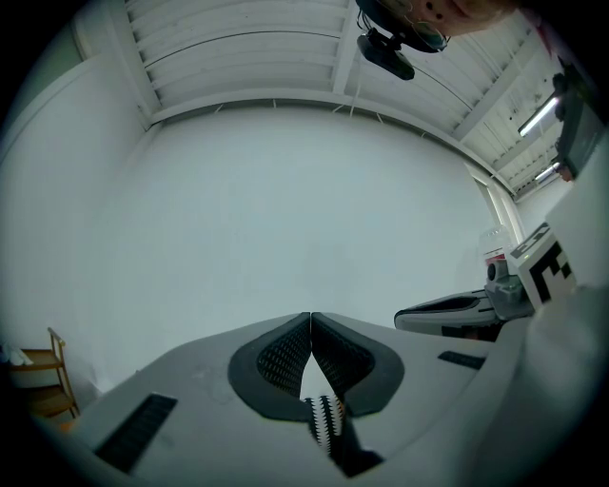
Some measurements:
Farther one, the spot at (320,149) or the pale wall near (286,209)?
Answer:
The spot at (320,149) is deeper.
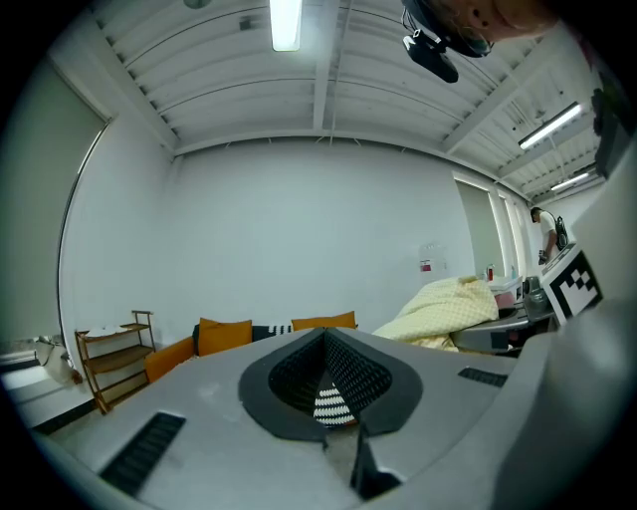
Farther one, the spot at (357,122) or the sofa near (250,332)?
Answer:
The spot at (357,122) is deeper.
